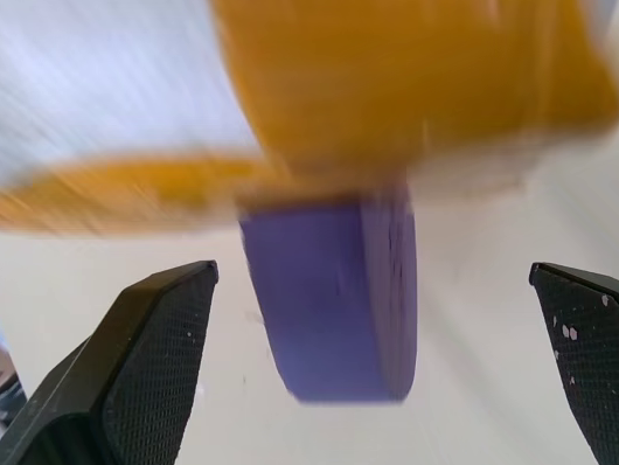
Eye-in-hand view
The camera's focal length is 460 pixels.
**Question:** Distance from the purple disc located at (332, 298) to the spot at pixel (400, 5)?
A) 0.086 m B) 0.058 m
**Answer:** B) 0.058 m

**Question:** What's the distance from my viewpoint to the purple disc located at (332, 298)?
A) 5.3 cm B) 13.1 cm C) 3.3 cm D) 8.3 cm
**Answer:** D) 8.3 cm

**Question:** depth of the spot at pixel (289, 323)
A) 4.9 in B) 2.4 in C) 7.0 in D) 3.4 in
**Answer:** D) 3.4 in

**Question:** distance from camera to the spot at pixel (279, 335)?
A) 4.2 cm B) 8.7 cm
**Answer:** B) 8.7 cm

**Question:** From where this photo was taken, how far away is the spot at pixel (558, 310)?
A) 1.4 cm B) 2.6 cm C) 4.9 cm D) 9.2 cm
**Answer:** D) 9.2 cm

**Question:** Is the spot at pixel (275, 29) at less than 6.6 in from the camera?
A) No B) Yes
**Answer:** B) Yes

